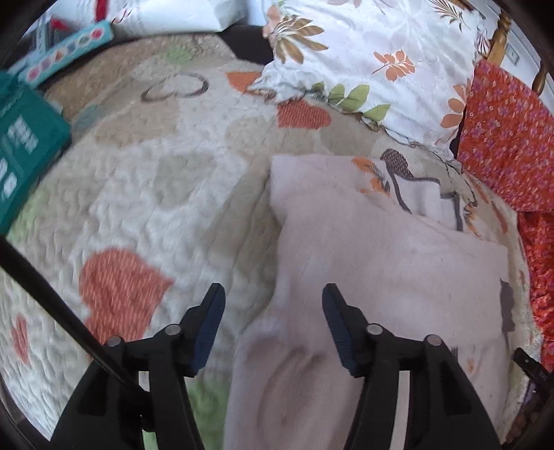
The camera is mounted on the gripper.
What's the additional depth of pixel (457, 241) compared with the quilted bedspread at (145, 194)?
0.048 meters

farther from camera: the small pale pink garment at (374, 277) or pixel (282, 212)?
pixel (282, 212)

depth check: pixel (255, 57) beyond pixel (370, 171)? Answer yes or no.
yes

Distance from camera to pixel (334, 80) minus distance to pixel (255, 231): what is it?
0.099 meters

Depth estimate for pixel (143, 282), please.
0.128 meters

